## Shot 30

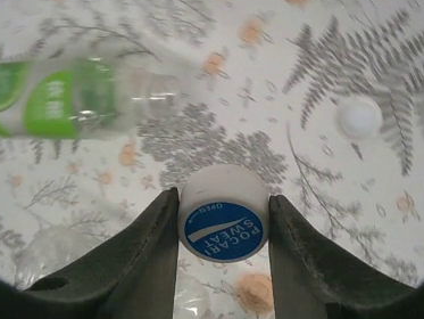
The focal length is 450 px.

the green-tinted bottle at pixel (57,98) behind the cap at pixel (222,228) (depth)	16.8 centimeters.
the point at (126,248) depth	9.6 centimeters.
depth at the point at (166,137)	34.0 centimeters.
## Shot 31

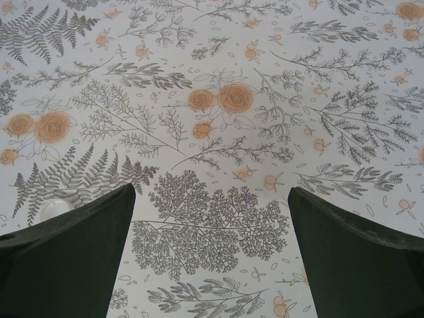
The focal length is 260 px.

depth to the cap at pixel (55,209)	26.2 centimeters.
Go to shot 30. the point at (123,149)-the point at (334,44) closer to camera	The point at (334,44).
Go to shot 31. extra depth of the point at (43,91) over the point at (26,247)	25.3 centimeters.
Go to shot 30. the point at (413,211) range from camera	27.9 centimeters.
